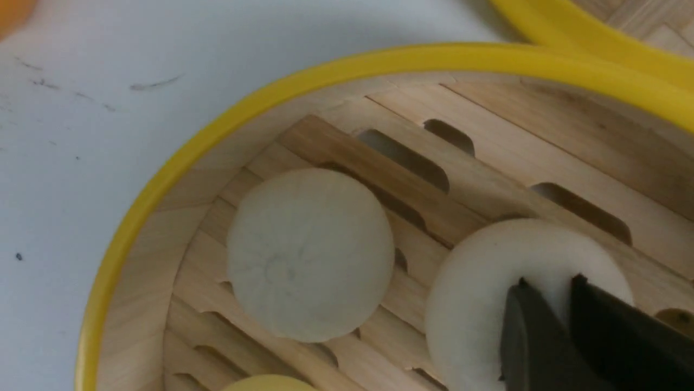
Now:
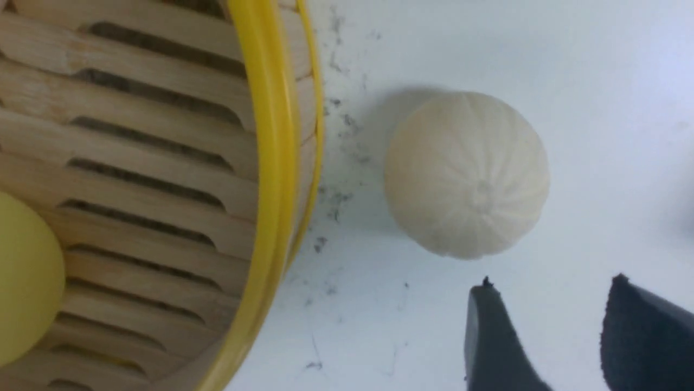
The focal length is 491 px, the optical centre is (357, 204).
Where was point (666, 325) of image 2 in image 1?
on the gripper
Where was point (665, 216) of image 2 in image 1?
out of view
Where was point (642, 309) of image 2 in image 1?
on the gripper
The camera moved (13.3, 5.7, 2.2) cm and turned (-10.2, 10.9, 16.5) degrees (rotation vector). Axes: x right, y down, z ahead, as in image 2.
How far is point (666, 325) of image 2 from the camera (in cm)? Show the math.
In image 1: it moves with the camera, so can't triangulate
Depth ≈ 9.0 cm
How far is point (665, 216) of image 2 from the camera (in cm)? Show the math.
In image 1: out of view, so can't triangulate
Depth ≈ 17.3 cm
